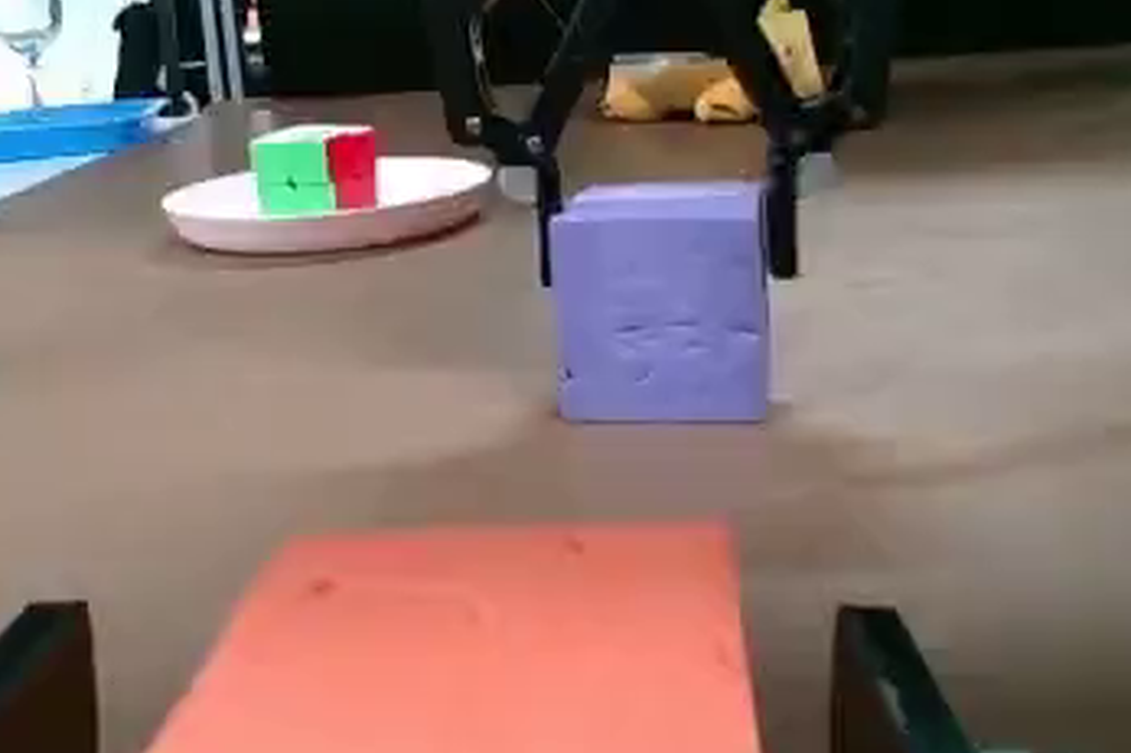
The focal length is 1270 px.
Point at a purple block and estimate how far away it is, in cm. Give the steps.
Pixel: (656, 262)
Edges: (660, 187), (660, 422)
Size in pixels = 422 - 187 = 235 px
Real size ≈ 6.8 cm
Depth = focal length × real size / size in pixels = 1270 × 6.8 / 235 = 36.7 cm
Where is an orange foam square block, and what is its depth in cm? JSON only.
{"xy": [454, 751], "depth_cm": 12.0}
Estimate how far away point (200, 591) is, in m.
0.28
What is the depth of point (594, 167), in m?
0.85
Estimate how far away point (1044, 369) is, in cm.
39.2
